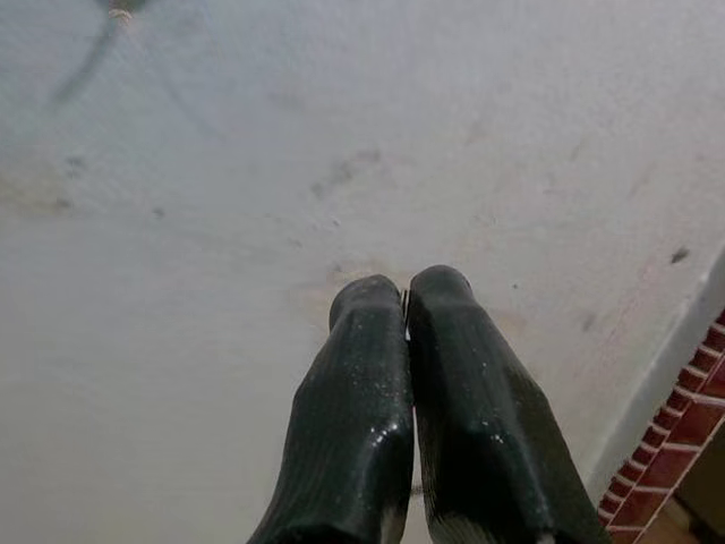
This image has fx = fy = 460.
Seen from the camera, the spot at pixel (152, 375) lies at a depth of 0.341 metres.
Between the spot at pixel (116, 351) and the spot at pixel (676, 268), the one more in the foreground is the spot at pixel (116, 351).
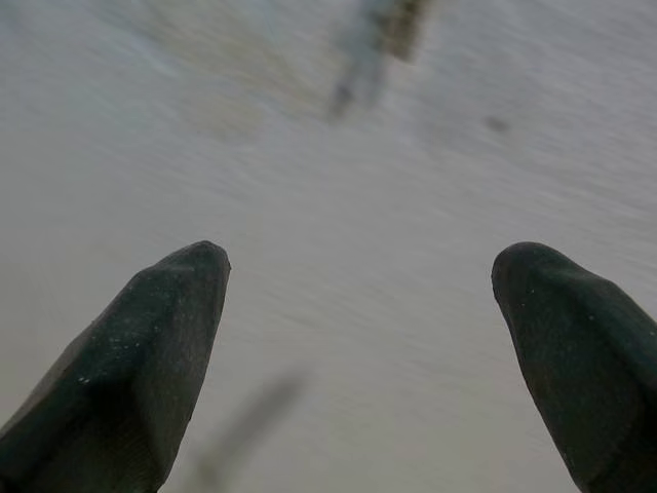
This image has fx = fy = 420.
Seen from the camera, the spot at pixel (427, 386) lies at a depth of 0.199 metres.
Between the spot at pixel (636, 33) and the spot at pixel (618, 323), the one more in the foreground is the spot at pixel (618, 323).
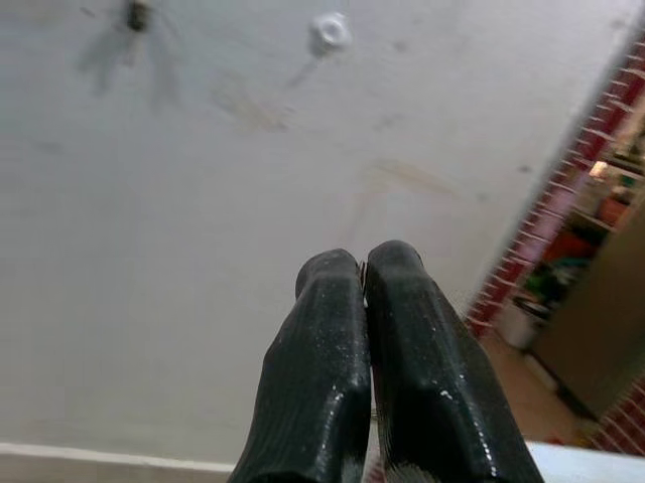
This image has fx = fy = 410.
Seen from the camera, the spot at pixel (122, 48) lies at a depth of 0.555 metres.
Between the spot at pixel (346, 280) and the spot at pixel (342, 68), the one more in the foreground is the spot at pixel (346, 280).
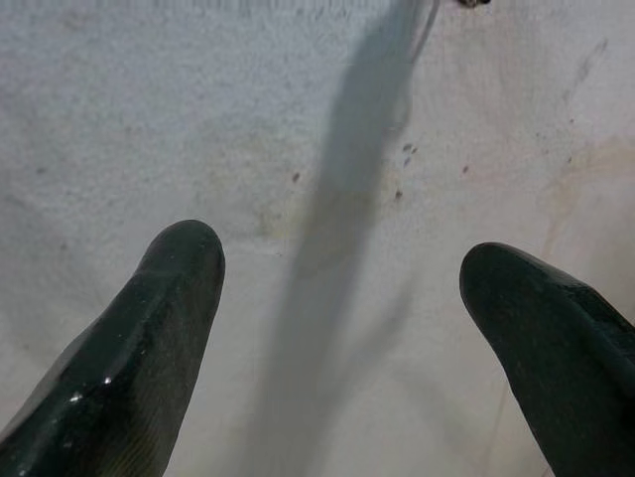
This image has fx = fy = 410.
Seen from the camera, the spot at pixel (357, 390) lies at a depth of 0.293 metres.
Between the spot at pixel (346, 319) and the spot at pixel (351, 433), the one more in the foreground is the spot at pixel (346, 319).
